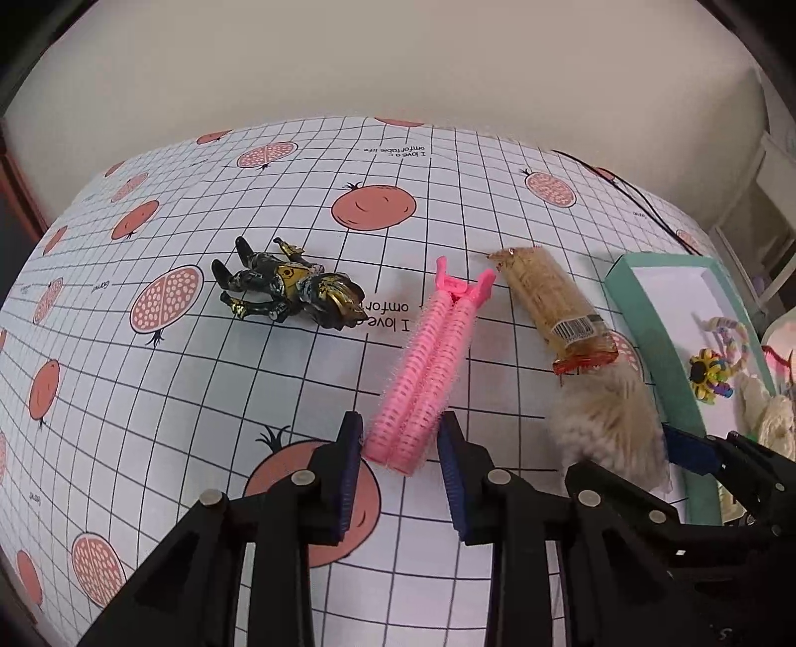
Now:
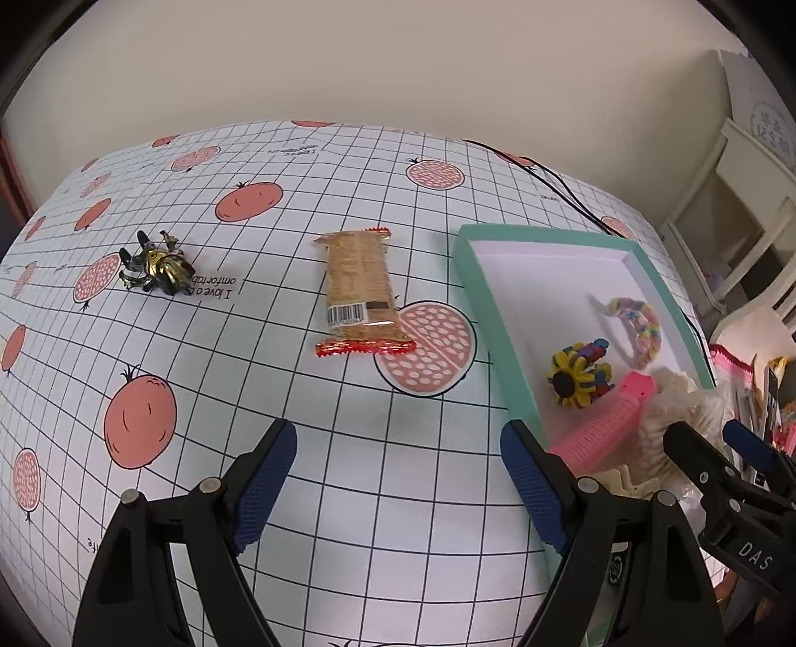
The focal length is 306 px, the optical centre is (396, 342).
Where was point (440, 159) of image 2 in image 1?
[545, 171]
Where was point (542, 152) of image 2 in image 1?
[614, 160]
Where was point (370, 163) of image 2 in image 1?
[489, 173]
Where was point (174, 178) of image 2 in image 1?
[249, 176]
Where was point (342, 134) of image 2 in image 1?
[438, 136]
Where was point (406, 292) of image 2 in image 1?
hidden
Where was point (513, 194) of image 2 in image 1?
[615, 212]
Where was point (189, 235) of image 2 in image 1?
[307, 244]
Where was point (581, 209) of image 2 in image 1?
[663, 224]
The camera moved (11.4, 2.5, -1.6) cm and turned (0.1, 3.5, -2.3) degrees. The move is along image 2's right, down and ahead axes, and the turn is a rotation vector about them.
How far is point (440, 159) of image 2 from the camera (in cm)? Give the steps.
Same point in image 1: (545, 171)
Lens distortion: too large to triangulate
Depth by eye ≈ 31.7 cm
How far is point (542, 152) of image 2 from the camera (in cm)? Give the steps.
Same point in image 1: (614, 160)
Lens distortion: too large to triangulate
Depth by eye ≈ 37.4 cm
